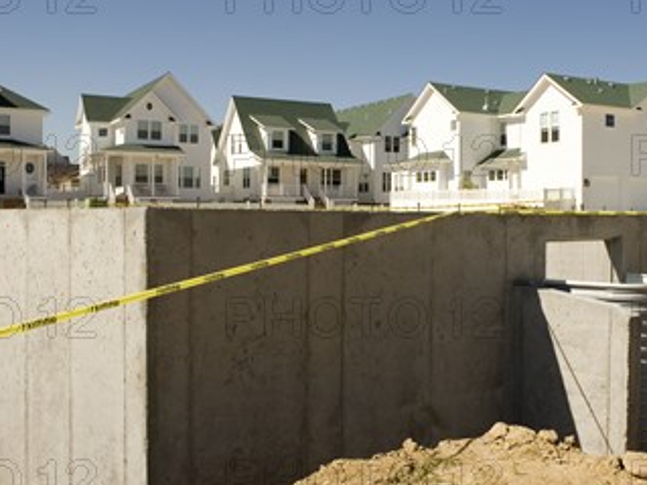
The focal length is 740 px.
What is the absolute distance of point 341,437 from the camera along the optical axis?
8.24 meters

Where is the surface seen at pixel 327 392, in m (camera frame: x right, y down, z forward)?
(0.06, 1.60, 8.12)

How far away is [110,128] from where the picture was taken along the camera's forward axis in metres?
46.2

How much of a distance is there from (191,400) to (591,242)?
23.9 ft

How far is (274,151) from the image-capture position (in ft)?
146

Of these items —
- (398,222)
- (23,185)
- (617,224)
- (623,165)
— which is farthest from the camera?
(23,185)

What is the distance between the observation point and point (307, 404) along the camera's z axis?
7982mm

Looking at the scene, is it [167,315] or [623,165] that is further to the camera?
[623,165]

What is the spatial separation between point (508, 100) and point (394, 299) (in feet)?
114

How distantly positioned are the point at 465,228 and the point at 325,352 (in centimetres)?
251

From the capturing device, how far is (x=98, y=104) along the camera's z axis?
4684 cm

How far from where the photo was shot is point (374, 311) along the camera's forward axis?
841cm

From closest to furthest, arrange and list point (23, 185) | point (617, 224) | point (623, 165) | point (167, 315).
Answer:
point (167, 315) → point (617, 224) → point (623, 165) → point (23, 185)

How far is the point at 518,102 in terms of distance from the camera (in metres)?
39.4

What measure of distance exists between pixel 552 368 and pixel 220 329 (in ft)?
14.5

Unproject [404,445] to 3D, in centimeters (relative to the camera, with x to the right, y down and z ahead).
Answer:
(90, 221, 816)

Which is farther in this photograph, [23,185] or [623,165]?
[23,185]

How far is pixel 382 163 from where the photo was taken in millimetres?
46007

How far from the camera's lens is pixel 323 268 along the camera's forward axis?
26.3 ft

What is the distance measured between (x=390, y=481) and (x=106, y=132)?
42.2 m

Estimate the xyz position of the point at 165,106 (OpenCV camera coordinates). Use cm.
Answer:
(-940, -823, 4620)

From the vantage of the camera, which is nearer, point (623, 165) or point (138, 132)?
point (623, 165)

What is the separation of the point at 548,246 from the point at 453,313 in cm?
379
